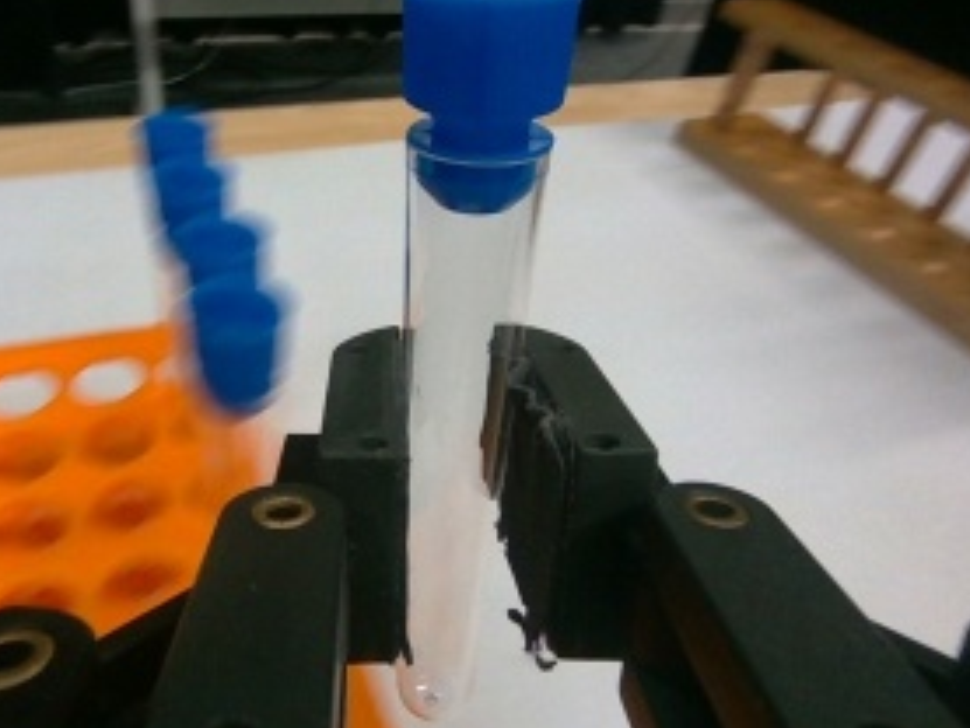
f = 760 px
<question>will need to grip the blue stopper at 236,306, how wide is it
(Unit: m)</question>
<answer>0.012 metres</answer>
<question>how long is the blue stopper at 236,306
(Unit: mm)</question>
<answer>21 millimetres</answer>
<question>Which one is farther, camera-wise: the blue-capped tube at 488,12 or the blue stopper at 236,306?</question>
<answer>The blue stopper</answer>
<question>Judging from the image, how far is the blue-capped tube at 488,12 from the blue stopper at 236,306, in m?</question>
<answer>0.071 metres</answer>
